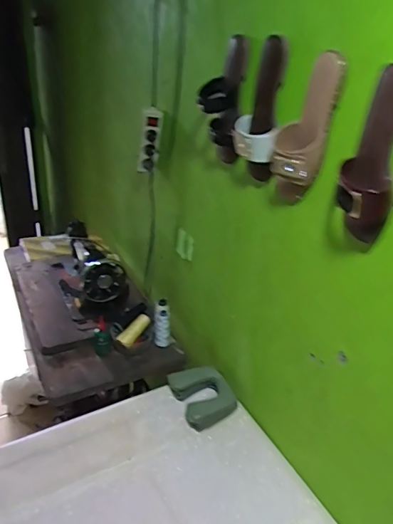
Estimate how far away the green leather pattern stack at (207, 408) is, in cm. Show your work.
Edge pixels: (184, 370), (213, 425)
Physical size: about 15.8 cm
Apparent size = sqrt((213 - 184)^2 + (425 - 370)^2) = 62 px
Focal length: about 410 px
Depth = focal length * physical size / apparent size = 410 * 15.8 / 62 = 104.5 cm
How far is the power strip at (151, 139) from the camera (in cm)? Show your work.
Edge pixels: (153, 106), (147, 172)
Physical size: about 19.2 cm
Apparent size = sqrt((153 - 147)^2 + (172 - 106)^2) = 66 px
Depth = focal length * physical size / apparent size = 410 * 19.2 / 66 = 119.3 cm
